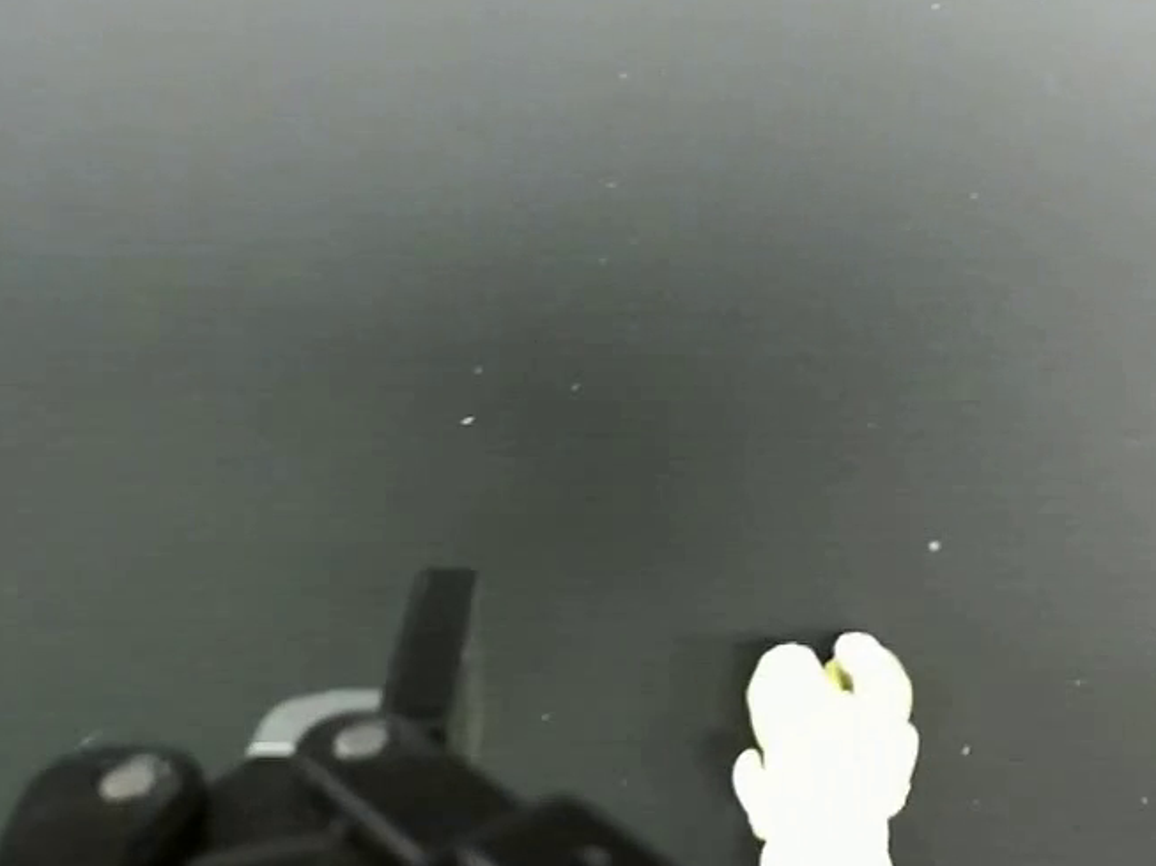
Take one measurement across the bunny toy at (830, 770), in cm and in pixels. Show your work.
Actual span ≈ 5.0 cm
Endpoints: (731, 781), (918, 762)
Apparent span = √((918 − 731)² + (781 − 762)²) = 188 px
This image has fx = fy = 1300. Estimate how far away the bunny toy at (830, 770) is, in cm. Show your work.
Depth = focal length × actual span / apparent span = 1300 × 5.0 / 188 = 34.6 cm
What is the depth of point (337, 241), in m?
0.316
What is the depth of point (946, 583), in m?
0.332
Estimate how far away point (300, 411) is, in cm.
32.9
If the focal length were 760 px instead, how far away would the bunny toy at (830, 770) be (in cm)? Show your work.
Depth = focal length × actual span / apparent span = 760 × 5.0 / 188 = 20.2 cm
